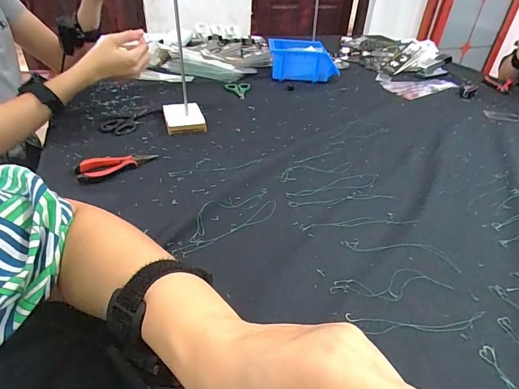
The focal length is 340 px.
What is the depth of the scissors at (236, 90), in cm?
81.5
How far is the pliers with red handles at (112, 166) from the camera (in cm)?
52.3
